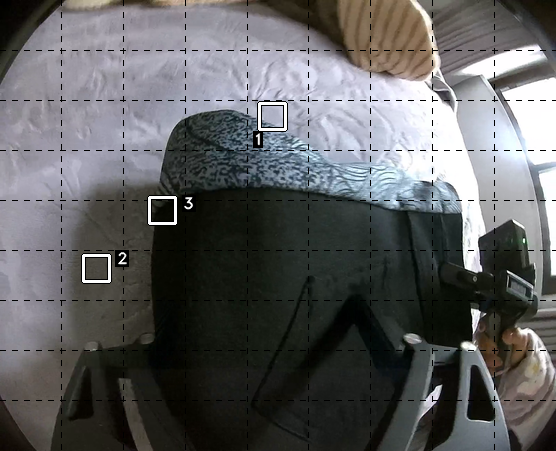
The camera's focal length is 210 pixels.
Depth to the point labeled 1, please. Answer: Its depth is about 5.7 inches.
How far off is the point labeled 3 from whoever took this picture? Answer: 4.1 inches, roughly.
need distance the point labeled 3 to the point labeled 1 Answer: Roughly 4.1 inches in a straight line.
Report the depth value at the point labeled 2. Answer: About 3.3 inches.
